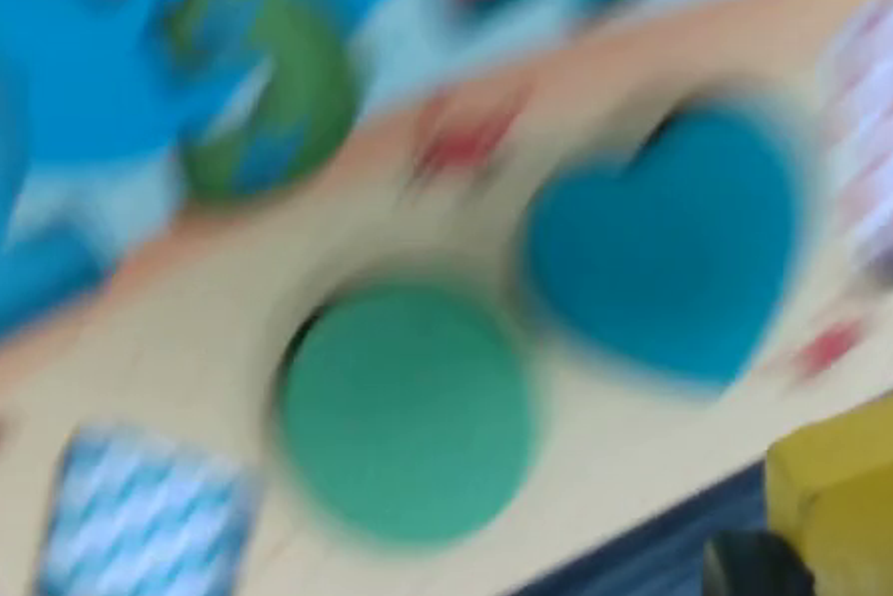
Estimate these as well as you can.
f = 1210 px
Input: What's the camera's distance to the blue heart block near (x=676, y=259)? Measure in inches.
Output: 6.1 inches
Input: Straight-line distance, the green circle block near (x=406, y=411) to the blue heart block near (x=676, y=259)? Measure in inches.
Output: 1.6 inches
